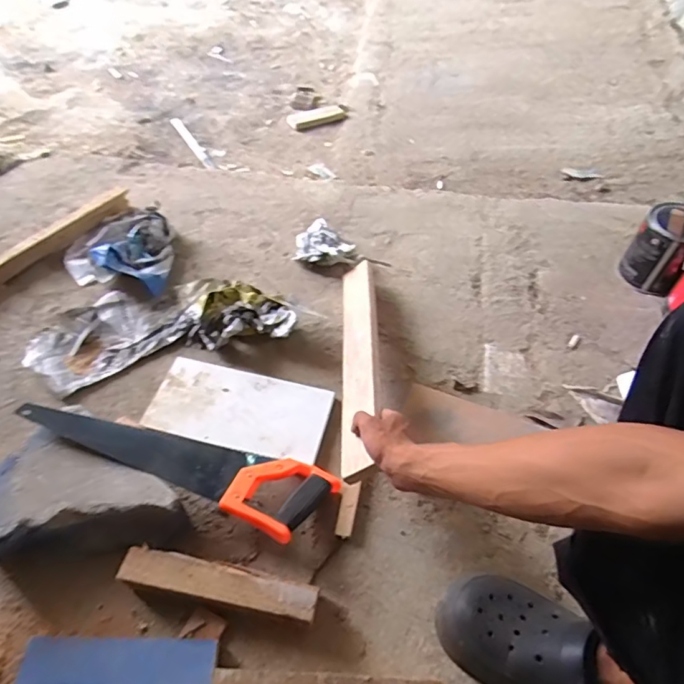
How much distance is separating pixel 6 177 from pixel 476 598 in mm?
1277

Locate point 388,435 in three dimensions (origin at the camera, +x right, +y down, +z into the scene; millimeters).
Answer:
(53, 108, 574)

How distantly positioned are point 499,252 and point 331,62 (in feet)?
3.309

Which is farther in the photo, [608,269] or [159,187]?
[159,187]

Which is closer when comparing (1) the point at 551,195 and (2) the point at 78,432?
(2) the point at 78,432

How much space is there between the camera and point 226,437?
2.411ft

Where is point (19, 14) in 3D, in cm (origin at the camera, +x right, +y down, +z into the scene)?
(-113.7, -114.6, 179.4)

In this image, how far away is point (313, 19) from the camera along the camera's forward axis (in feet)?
6.027

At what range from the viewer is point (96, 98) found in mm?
1442

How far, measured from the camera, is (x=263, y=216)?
1076 mm

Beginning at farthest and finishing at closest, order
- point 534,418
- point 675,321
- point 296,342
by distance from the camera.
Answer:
1. point 296,342
2. point 534,418
3. point 675,321

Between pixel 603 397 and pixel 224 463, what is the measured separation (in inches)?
23.38

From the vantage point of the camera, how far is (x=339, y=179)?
3.939 ft

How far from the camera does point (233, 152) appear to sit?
1299mm

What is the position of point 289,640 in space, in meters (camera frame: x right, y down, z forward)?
(-0.063, 0.359, 0.584)

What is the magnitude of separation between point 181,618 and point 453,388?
0.508 metres

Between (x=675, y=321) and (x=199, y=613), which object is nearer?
(x=675, y=321)

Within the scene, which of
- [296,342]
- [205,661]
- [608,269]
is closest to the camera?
[205,661]

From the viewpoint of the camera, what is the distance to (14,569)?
0.615m

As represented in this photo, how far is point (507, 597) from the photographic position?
22.18 inches

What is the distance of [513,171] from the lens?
4.178 feet

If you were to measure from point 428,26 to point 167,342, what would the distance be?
59.91 inches

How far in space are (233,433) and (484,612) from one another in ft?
1.340
